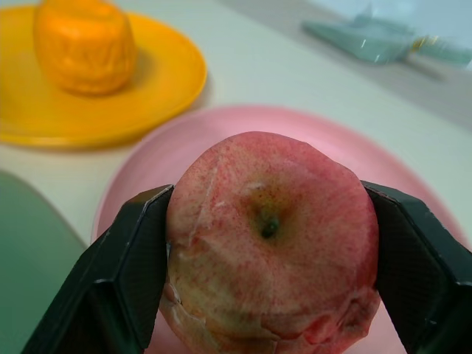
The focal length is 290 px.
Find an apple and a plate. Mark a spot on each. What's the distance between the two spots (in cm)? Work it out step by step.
Apple: pixel (273, 228), depth ≈ 8.0 cm
Plate: pixel (159, 160), depth ≈ 17.9 cm
Offset in the image plane ≈ 6.1 cm
Depth offset = 17.9 − 8.0 = 9.9 cm
Total distance = √(offset in the image plane² + depth offset²) = √(6.1² + 9.9²) = 11.6 cm
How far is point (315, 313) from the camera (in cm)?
6.5
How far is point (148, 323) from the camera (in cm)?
6.9
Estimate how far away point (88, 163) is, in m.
0.180
